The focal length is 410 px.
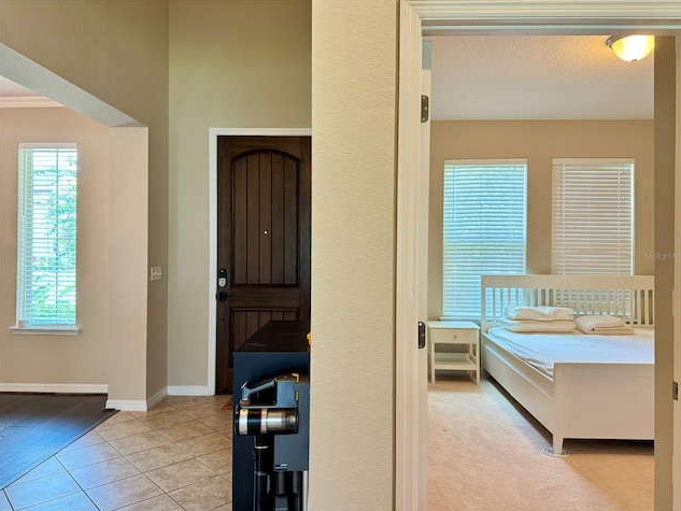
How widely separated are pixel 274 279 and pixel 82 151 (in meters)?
2.09

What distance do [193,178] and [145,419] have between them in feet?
6.61

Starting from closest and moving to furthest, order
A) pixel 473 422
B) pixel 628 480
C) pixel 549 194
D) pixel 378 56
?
pixel 378 56 < pixel 628 480 < pixel 473 422 < pixel 549 194

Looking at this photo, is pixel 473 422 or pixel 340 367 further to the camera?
pixel 473 422

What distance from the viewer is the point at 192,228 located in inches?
145

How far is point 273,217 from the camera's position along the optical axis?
370 cm

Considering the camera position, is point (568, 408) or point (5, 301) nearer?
point (568, 408)

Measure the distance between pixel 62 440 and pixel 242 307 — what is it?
157cm

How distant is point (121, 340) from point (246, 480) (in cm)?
235

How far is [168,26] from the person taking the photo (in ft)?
11.8

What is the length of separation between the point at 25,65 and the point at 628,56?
11.8ft

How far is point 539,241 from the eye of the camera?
15.2 feet

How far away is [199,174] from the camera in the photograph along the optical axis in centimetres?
368

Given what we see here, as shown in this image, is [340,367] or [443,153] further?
[443,153]

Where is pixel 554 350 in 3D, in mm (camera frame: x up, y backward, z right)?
(-742, -3229, 1677)

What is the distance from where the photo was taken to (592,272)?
460 cm

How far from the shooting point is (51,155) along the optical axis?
12.3 ft

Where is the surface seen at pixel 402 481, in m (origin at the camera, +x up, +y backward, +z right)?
(-0.65, -1.18, 0.18)

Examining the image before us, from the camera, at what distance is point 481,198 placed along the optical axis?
4.64 m

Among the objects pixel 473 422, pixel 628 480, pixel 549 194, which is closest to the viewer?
pixel 628 480

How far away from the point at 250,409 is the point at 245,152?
2971mm

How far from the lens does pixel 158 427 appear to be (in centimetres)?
299

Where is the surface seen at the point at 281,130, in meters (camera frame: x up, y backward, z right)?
(1.10, -3.64, -0.52)
